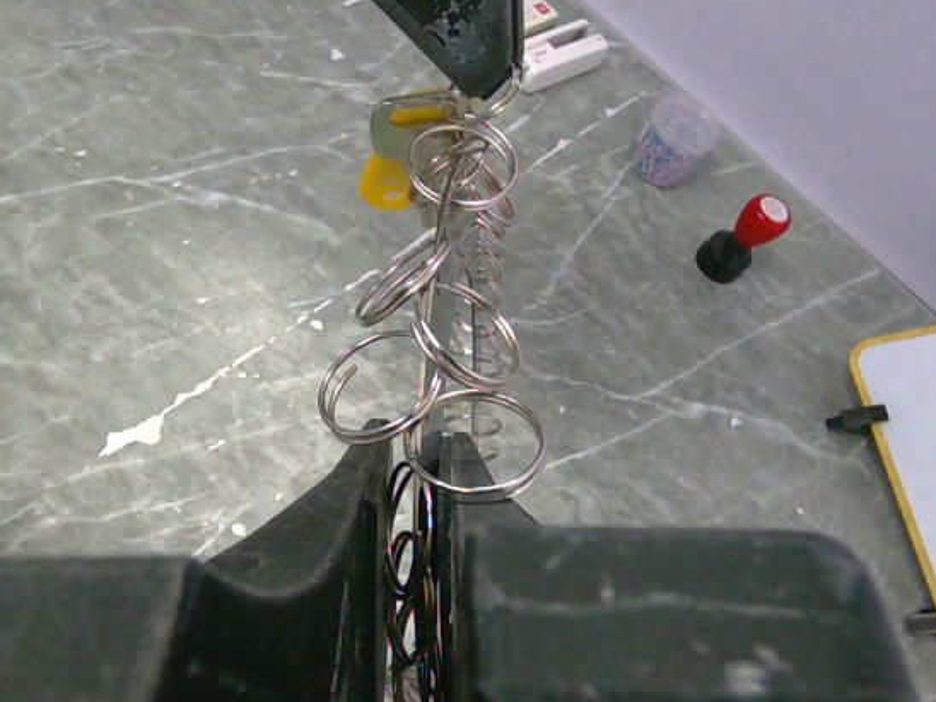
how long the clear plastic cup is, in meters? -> 0.078
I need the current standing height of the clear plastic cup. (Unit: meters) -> 0.052
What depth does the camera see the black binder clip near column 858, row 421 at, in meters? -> 0.497
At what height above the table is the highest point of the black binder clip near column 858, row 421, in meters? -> 0.039
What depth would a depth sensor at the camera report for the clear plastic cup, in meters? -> 0.562
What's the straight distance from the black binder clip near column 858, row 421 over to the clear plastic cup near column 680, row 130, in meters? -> 0.271
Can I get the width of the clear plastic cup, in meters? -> 0.053
